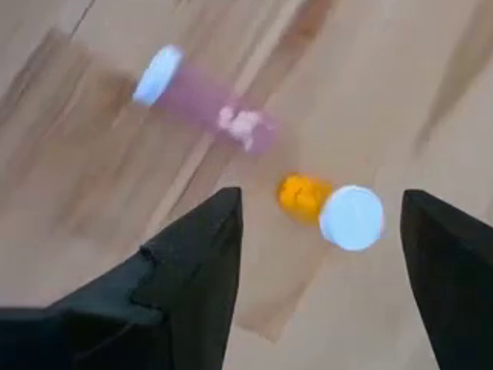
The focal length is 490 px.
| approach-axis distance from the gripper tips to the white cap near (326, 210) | 8 cm |
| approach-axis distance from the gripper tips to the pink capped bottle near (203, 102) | 13 cm |
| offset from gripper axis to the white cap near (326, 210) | 1 cm to the right and 5 cm down |
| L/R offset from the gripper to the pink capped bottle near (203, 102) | 5 cm to the left |
